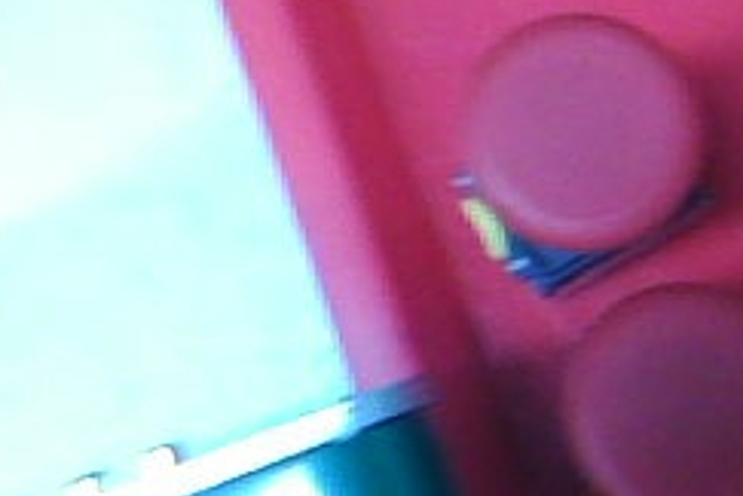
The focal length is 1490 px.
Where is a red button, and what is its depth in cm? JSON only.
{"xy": [582, 133], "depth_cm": 22.6}
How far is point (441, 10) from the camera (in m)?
0.304
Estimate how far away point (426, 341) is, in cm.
28.0
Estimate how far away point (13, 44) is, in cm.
32.0
